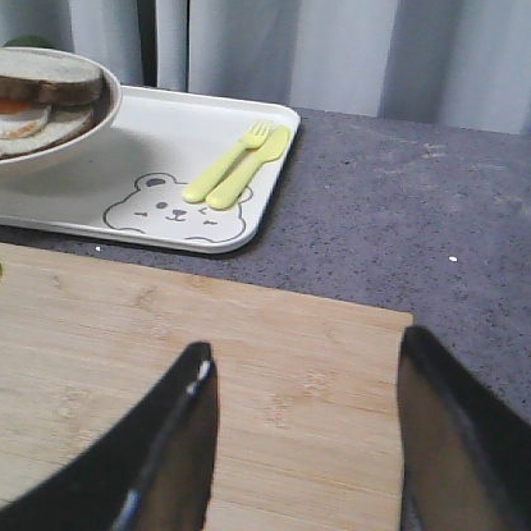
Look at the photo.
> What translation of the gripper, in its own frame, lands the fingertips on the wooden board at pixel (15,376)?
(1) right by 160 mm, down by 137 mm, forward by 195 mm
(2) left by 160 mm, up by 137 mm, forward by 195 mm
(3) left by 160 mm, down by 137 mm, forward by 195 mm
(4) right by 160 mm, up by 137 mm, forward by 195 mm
3
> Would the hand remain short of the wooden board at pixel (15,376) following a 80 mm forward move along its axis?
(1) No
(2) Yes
2
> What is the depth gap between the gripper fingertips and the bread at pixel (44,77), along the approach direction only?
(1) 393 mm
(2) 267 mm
1
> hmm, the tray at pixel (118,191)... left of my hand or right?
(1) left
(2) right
1
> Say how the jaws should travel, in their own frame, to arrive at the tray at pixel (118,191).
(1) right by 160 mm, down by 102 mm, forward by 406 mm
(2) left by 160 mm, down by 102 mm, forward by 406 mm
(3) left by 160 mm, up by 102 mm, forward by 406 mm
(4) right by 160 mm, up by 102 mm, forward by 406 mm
2
